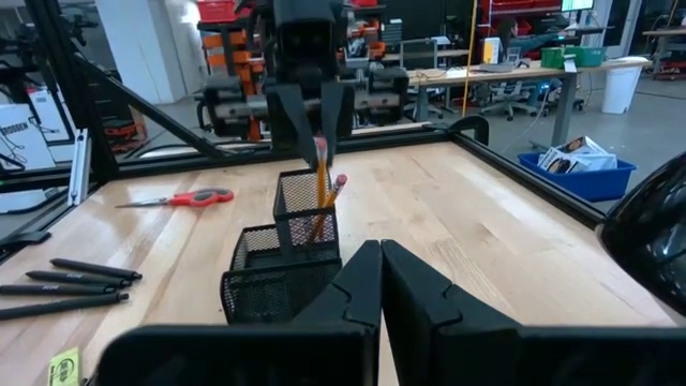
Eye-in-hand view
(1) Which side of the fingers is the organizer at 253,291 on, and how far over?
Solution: 8.1 centimetres left
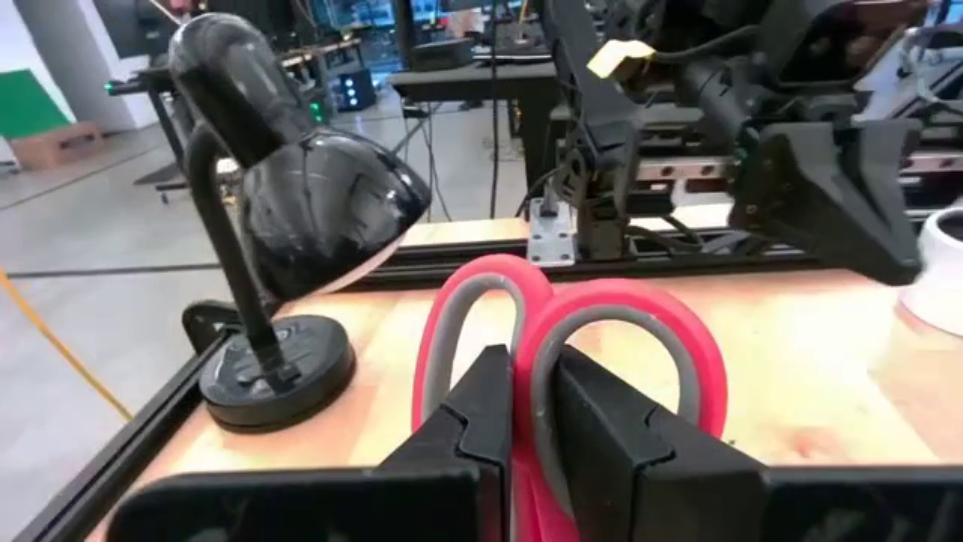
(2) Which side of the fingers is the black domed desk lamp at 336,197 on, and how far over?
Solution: 10.0 centimetres left
